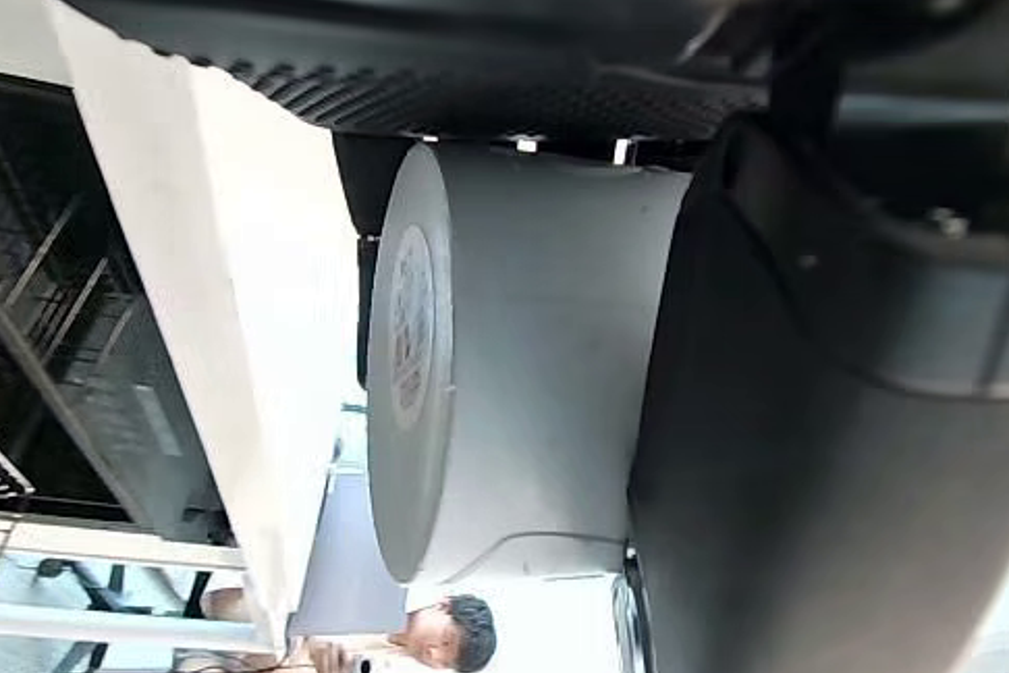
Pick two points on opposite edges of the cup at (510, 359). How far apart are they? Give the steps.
Physical size ≈ 5.4 cm
Edge pixels: (479, 568), (541, 155)
Apparent size = sqrt((541 - 479)^2 + (568 - 155)^2) = 418 px
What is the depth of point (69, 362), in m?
0.41
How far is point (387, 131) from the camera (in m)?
0.10
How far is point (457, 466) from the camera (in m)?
0.07
